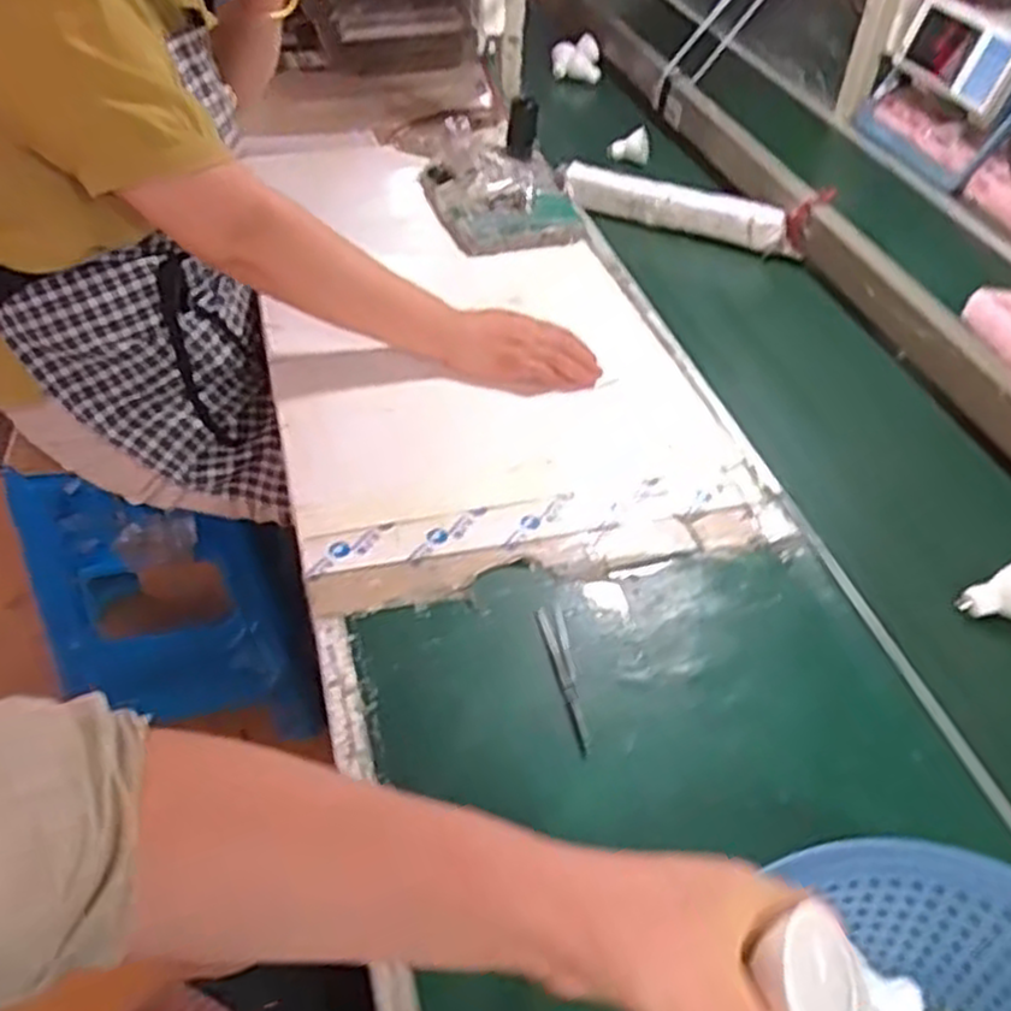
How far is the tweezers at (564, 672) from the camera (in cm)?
65.1
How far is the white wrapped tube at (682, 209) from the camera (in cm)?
113.9
